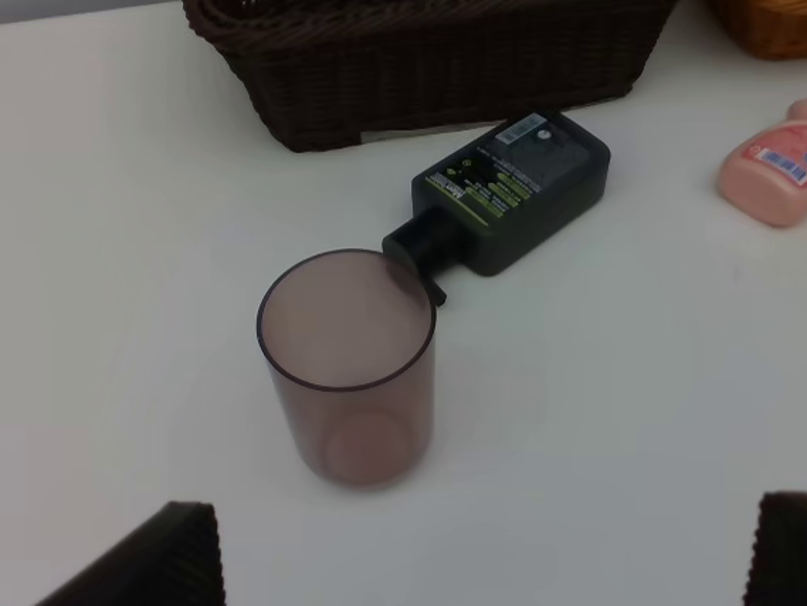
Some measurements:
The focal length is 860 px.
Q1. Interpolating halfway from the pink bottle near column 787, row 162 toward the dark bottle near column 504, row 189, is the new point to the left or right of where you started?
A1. Left

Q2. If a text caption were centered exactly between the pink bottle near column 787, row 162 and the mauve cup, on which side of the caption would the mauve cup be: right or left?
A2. Left

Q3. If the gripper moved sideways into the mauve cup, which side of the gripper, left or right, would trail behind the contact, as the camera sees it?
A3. Right

